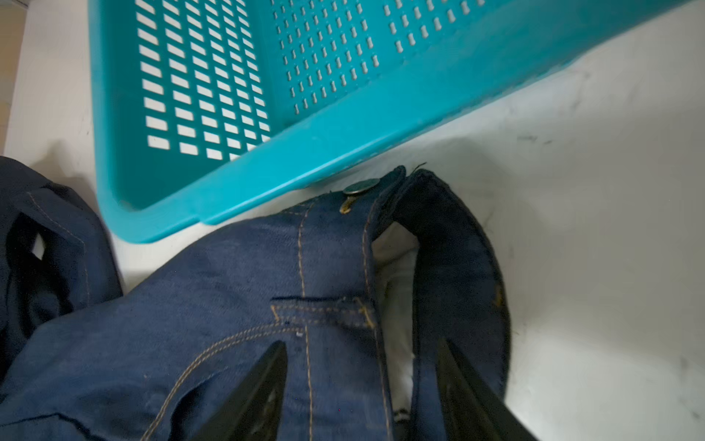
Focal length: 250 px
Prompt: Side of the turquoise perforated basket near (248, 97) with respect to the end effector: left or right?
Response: left

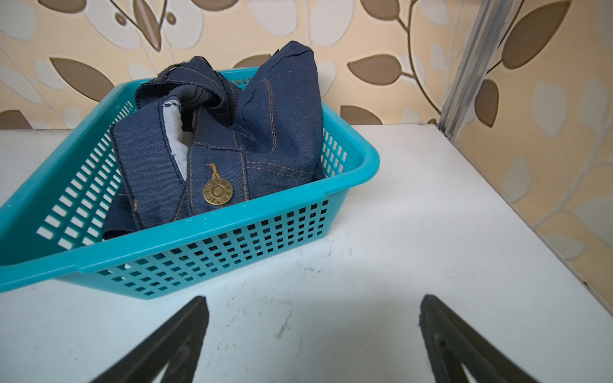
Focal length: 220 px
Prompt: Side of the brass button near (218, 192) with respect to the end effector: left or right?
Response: left

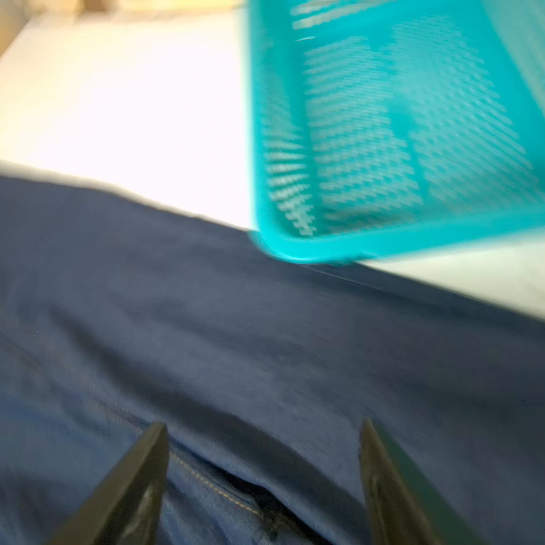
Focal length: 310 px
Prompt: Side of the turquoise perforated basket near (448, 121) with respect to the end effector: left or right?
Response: right

